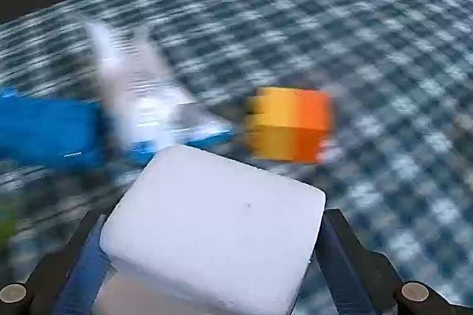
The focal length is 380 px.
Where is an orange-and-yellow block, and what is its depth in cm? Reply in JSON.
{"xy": [287, 120], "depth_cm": 21.1}
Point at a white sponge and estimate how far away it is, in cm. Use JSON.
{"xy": [222, 236], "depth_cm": 10.3}
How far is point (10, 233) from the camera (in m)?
0.19
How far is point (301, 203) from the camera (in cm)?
11.0
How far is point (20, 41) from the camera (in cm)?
33.3
